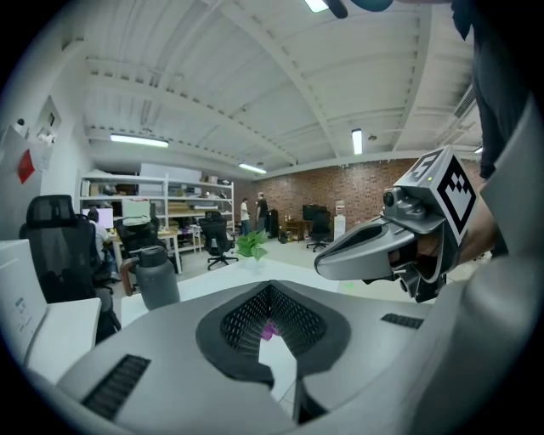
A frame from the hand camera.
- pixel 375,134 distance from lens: 2.36 m
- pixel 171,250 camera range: 2.33 m
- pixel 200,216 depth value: 3.12 m
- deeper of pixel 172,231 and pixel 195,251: pixel 195,251
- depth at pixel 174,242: 1.82 m
